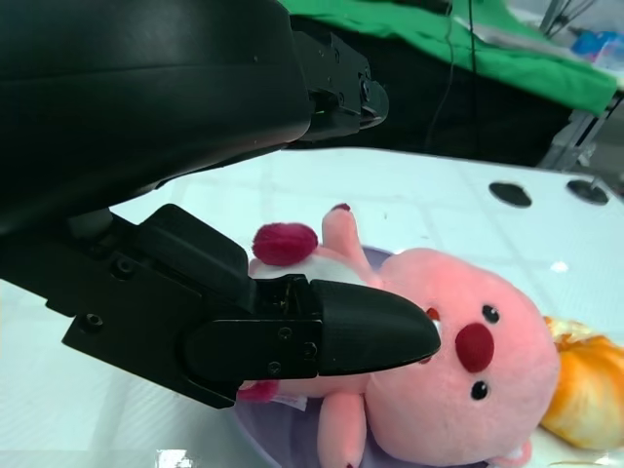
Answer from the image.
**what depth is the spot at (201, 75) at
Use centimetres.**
About 6 cm

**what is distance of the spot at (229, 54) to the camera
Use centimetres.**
About 7 cm

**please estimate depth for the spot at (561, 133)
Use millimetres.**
About 796 mm

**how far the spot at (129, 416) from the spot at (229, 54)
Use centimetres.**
About 23 cm

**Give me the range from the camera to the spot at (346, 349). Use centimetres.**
About 11 cm

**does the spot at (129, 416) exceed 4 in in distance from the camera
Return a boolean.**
True

